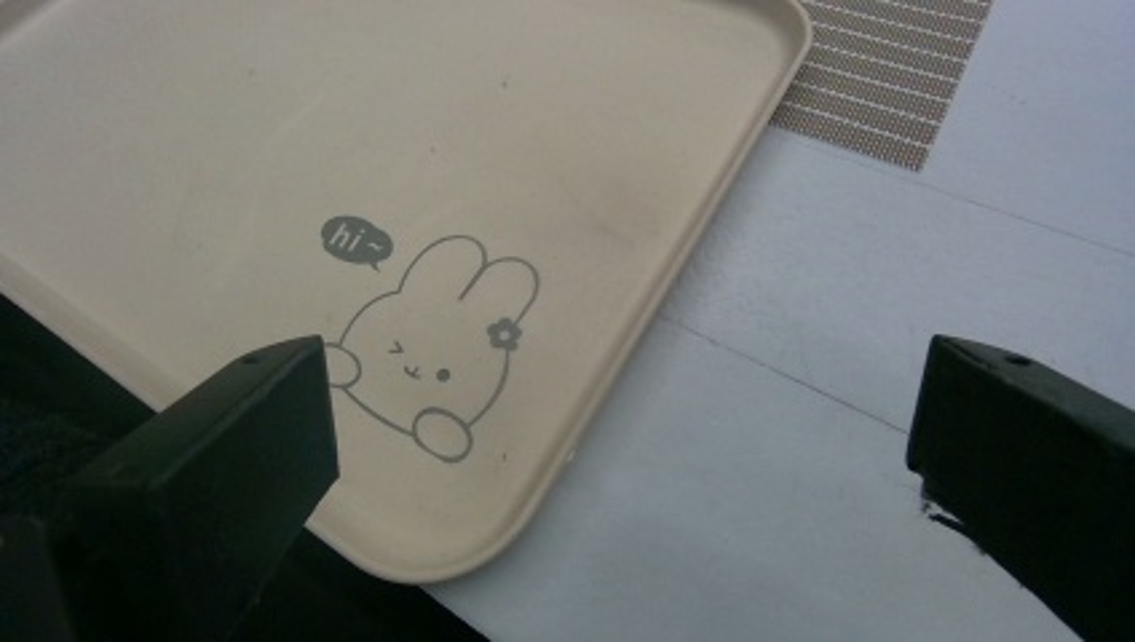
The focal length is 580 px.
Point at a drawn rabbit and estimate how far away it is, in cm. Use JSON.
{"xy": [418, 354], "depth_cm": 19.5}
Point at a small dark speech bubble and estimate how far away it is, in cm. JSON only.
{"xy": [357, 242], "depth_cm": 21.9}
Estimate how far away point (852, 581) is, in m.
0.15
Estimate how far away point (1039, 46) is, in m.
0.23
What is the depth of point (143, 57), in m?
0.28
